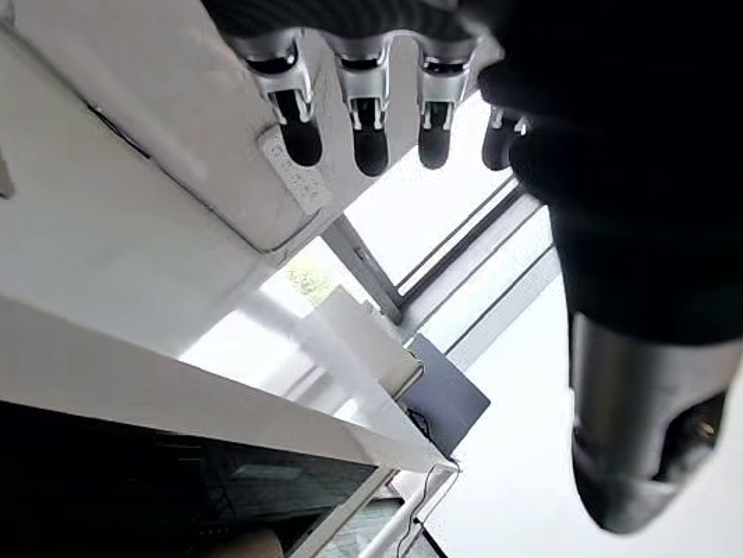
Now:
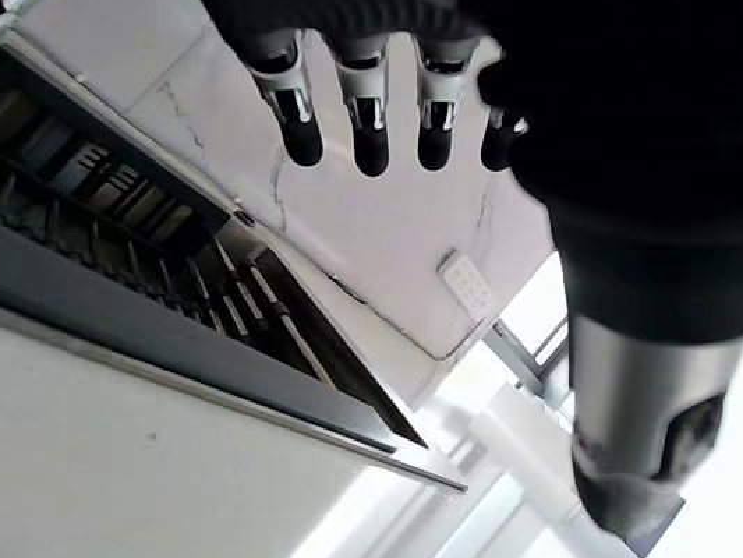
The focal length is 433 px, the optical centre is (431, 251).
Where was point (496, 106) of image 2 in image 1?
on the gripper
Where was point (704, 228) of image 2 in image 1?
on the gripper
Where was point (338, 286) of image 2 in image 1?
[103, 123]
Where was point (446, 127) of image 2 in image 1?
on the gripper
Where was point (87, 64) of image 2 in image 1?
out of view
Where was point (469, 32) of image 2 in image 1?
on the gripper
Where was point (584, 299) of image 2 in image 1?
on the gripper
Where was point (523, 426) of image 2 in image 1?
[347, 327]
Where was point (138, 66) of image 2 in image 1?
out of view
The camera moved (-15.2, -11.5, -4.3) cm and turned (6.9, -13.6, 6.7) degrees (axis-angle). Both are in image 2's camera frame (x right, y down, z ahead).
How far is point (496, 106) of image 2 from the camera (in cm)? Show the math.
In image 1: it moves with the camera, so can't triangulate
Depth by eye ≈ 6.4 cm
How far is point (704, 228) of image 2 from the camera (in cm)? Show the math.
In image 1: it moves with the camera, so can't triangulate
Depth by eye ≈ 5.3 cm
